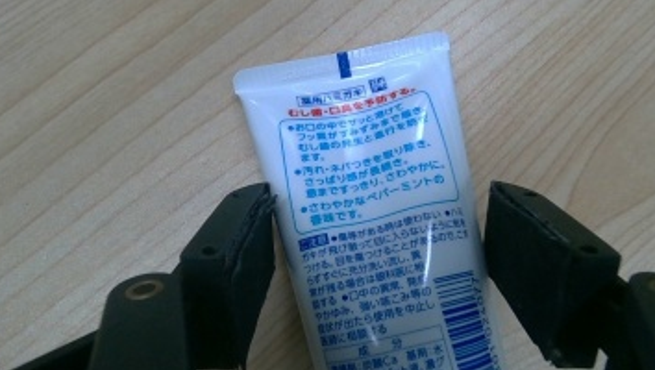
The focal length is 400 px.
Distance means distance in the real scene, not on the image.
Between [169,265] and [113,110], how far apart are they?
0.159 ft

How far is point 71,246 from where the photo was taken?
114 mm

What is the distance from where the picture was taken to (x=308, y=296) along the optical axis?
0.092 meters

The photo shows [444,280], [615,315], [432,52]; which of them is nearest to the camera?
[615,315]

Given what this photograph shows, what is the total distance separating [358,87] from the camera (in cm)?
11.1

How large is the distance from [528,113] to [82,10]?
13.8cm

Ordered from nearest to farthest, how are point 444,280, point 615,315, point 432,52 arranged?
1. point 615,315
2. point 444,280
3. point 432,52

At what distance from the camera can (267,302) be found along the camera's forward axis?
11.3 cm

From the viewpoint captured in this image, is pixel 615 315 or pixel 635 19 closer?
pixel 615 315

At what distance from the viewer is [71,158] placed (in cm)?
11.7

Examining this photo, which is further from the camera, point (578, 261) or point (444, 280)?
point (444, 280)

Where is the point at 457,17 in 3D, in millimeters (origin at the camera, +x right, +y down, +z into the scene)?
(40, -51, 122)

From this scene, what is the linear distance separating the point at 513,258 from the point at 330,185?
4.5 cm

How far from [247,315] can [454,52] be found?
0.096 meters

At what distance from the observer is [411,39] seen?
114mm

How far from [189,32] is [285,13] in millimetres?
29

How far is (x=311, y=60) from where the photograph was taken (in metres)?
0.115

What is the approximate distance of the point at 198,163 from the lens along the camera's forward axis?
0.385 ft

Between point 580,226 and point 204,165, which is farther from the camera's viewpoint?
point 204,165

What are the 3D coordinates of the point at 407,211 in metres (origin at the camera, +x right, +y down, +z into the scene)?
(0.019, 0.006, 0.094)

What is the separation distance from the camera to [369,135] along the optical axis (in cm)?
10.4

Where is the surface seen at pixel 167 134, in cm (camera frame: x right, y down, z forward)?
(-4.6, -1.5, 11.8)
